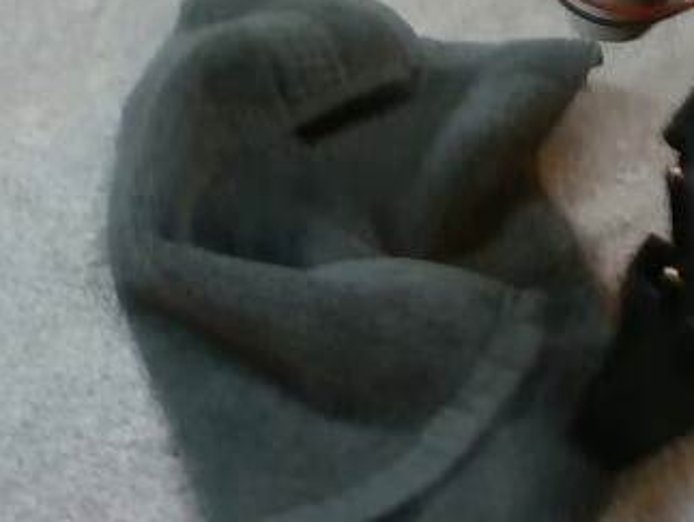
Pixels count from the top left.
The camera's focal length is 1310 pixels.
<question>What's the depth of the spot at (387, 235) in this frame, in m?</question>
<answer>~0.404 m</answer>
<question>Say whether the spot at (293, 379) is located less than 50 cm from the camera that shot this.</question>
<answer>yep</answer>
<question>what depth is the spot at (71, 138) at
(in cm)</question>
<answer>~41.7 cm</answer>
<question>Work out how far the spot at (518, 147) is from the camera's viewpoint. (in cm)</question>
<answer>~42.0 cm</answer>
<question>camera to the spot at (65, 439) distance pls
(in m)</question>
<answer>~0.354 m</answer>
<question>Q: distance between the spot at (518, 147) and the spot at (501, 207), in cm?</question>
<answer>~2.1 cm</answer>
